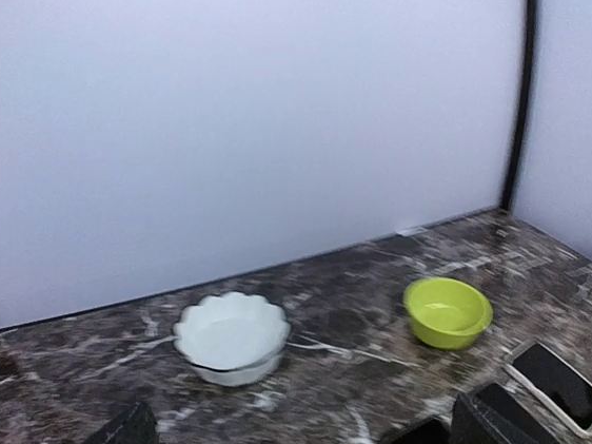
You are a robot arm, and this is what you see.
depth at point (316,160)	59.4 cm.
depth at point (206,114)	49.3 cm.
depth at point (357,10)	51.3 cm.
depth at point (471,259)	61.3 cm.
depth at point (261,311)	46.3 cm.
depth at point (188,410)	35.2 cm.
